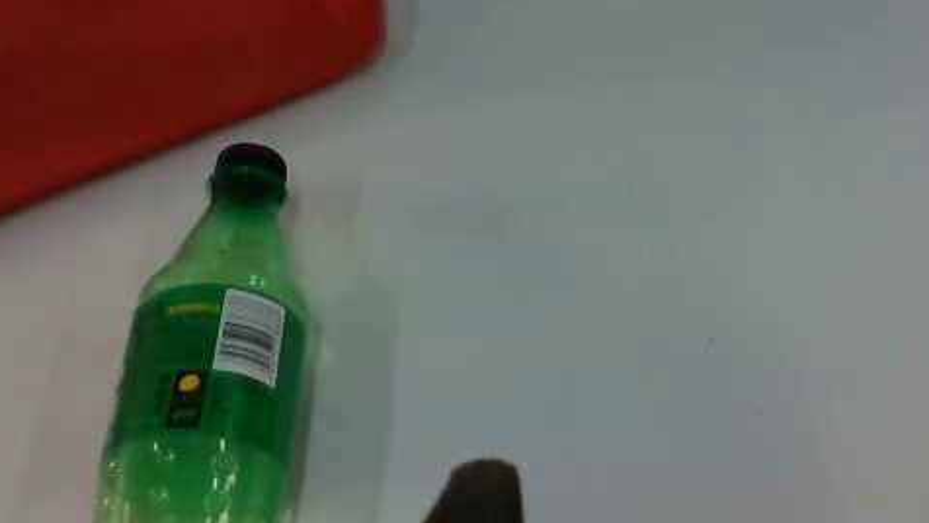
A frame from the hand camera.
the black cap at 248,172 span across - 28 mm
the bottle z distance from camera - 378 mm
3D distance between the black cap at 248,172 and the bottle at 192,518 - 151 mm
